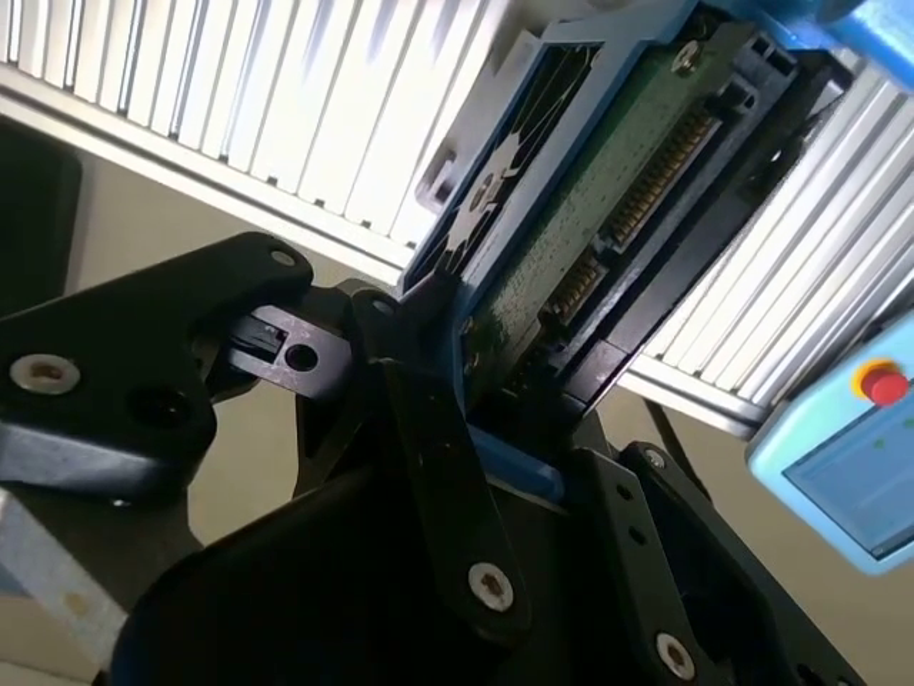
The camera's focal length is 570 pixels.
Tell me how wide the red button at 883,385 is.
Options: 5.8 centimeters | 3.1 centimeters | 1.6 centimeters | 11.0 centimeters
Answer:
3.1 centimeters
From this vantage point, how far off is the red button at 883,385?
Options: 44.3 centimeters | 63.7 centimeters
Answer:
44.3 centimeters
